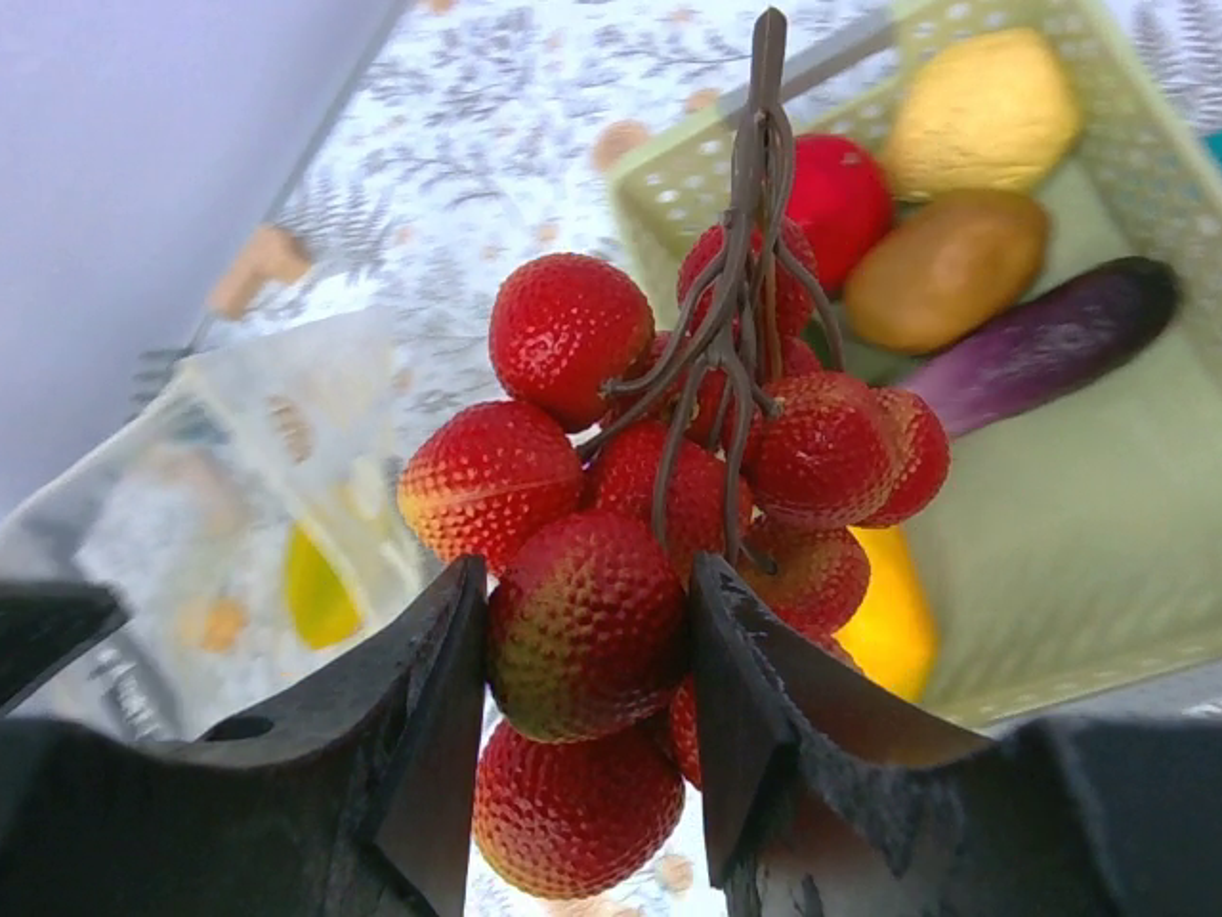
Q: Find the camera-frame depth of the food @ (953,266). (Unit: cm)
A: 33.6 centimeters or so.
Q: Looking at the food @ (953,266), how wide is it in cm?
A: I'd put it at 5.3 centimeters.
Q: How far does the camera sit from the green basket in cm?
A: The green basket sits about 33.5 centimeters away.
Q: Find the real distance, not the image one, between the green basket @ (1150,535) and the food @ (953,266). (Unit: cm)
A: About 13.7 centimeters apart.
